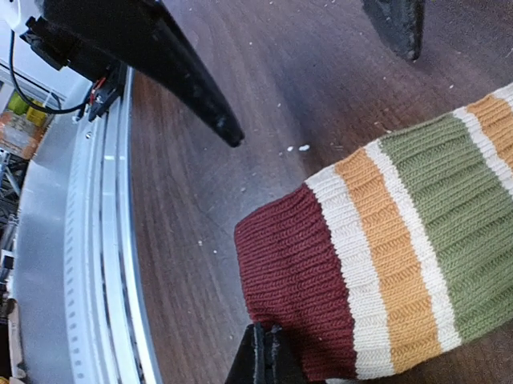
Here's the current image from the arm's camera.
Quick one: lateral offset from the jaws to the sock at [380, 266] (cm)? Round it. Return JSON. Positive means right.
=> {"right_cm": 4}
